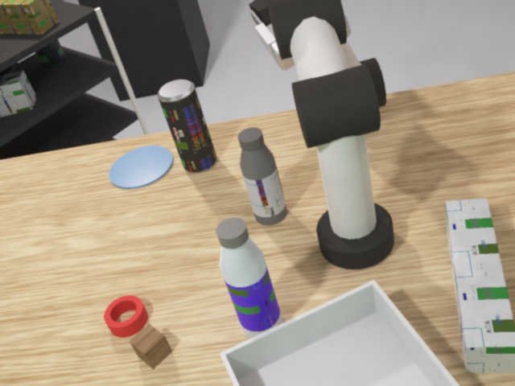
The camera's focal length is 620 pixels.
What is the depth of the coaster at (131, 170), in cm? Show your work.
Actual size ≈ 10.1 cm
Edges: (110, 180), (170, 154)
Size in the image = √((170 - 110)² + (180 - 154)²) = 65 px
Depth = focal length × actual size / size in the image = 620 × 10.1 / 65 = 96.3 cm
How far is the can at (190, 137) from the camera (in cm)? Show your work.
Actual size ≈ 13.8 cm
Edges: (172, 81), (202, 171)
Size in the image = √((202 - 172)² + (171 - 81)²) = 95 px
Depth = focal length × actual size / size in the image = 620 × 13.8 / 95 = 90.1 cm
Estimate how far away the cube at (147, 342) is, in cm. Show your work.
Actual size ≈ 3.8 cm
Edges: (139, 333), (163, 359)
Size in the image = √((163 - 139)² + (359 - 333)²) = 35 px
Depth = focal length × actual size / size in the image = 620 × 3.8 / 35 = 67.3 cm
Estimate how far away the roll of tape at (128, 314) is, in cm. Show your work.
Actual size ≈ 4.6 cm
Edges: (107, 325), (144, 307)
Size in the image = √((144 - 107)² + (325 - 307)²) = 41 px
Depth = focal length × actual size / size in the image = 620 × 4.6 / 41 = 69.6 cm
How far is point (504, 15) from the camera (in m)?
2.54
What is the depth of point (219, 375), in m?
0.65
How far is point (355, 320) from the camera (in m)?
0.66
